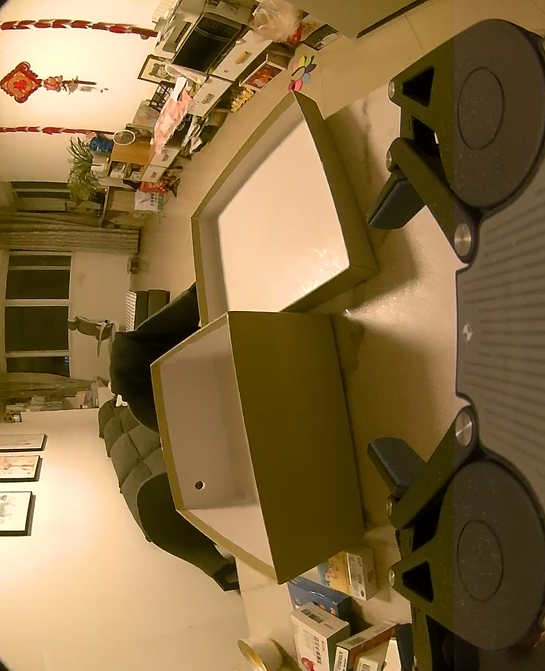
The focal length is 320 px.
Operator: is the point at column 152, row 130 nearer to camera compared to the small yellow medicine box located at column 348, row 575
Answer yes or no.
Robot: No.
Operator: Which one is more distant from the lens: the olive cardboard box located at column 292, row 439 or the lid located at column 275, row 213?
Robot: lid
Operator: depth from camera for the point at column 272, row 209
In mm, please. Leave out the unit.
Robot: 405
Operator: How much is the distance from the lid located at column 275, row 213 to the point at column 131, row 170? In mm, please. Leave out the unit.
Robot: 3374
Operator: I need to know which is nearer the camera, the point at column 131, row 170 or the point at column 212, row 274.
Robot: point at column 212, row 274
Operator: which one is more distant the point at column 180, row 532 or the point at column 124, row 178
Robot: point at column 124, row 178
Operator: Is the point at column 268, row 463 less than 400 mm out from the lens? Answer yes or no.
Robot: Yes.
